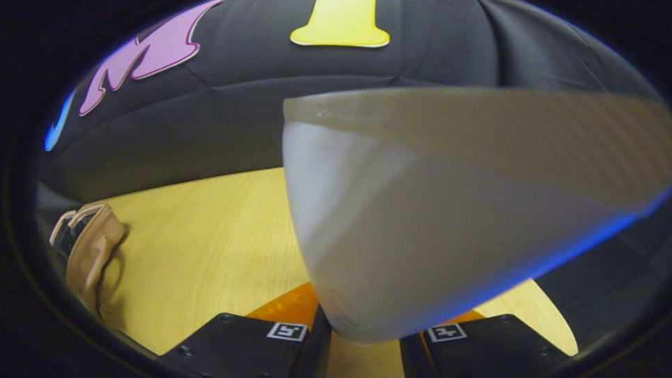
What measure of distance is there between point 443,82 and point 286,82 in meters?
0.295

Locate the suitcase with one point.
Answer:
(88,250)

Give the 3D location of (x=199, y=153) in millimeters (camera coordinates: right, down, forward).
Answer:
(-286, -93, 353)

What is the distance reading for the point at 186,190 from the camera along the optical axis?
14.12 inches

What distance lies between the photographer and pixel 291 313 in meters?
0.087

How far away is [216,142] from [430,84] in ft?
1.432

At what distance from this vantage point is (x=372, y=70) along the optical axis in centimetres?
30.4

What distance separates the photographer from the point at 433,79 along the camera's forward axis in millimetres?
317

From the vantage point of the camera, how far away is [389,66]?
0.978 feet

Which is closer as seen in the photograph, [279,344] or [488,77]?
[279,344]

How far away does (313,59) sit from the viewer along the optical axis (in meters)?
0.278

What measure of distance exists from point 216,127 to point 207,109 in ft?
0.168

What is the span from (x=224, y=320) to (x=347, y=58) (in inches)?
15.48

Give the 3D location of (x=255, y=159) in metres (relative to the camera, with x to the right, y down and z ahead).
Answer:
(-0.163, -0.070, 0.396)

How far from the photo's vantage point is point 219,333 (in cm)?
5.3

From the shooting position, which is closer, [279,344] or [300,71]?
[279,344]

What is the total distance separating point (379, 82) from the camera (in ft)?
1.056
